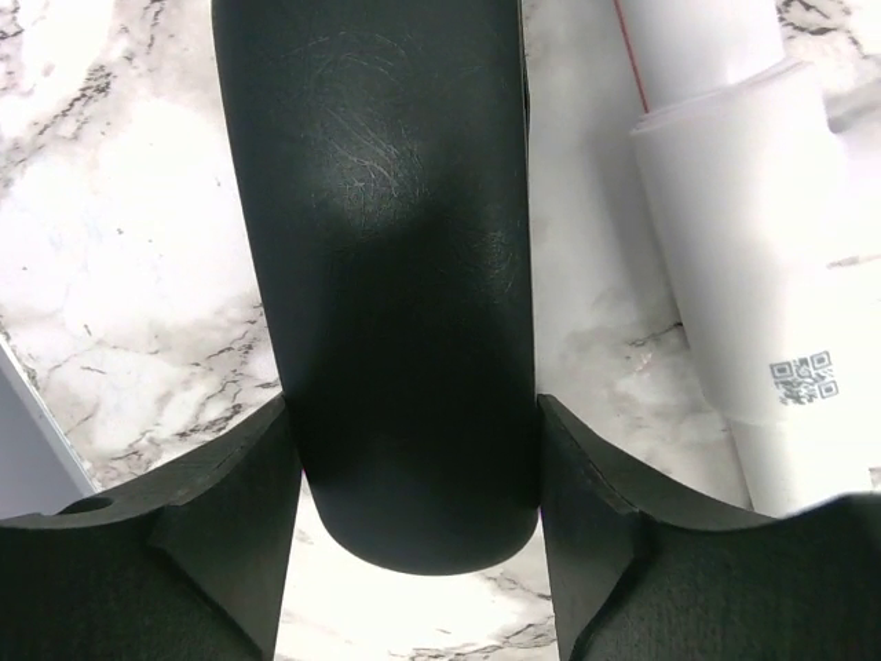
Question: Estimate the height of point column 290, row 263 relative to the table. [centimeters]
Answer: roughly 3.5 cm

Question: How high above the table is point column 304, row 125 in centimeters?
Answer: roughly 3.5 cm

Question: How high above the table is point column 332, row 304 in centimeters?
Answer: roughly 3.6 cm

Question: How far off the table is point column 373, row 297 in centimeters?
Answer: roughly 3.5 cm

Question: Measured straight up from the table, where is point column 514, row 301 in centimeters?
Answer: roughly 2.9 cm

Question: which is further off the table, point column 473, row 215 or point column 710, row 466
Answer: point column 473, row 215

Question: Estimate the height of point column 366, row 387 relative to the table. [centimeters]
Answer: roughly 3.6 cm

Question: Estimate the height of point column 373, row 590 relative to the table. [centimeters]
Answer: roughly 0.0 cm

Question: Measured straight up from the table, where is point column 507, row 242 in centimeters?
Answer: roughly 2.9 cm

